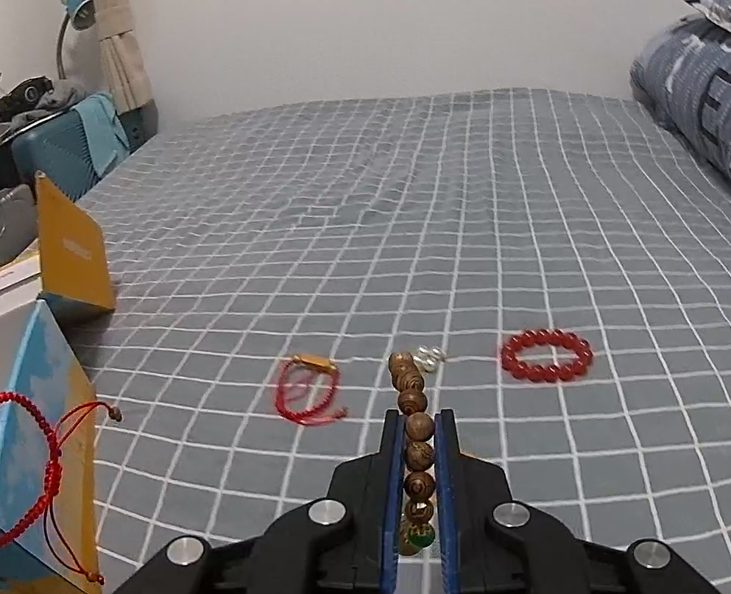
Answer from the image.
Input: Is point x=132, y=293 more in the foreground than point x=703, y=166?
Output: yep
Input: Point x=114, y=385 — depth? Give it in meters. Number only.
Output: 0.408
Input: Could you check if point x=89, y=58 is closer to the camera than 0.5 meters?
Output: nope
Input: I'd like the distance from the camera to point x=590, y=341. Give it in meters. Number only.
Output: 0.375
